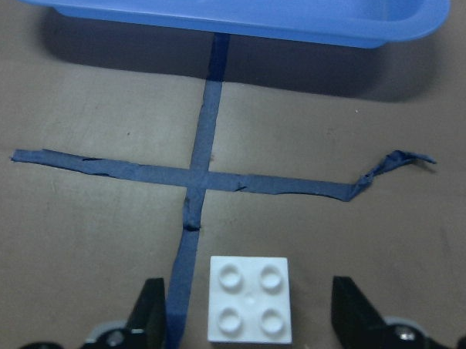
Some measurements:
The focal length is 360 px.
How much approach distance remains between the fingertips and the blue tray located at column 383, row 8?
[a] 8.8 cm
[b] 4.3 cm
[a]
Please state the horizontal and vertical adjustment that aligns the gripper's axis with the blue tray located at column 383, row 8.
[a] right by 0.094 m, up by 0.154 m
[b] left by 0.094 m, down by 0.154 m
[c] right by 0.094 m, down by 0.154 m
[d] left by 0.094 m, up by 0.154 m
[a]
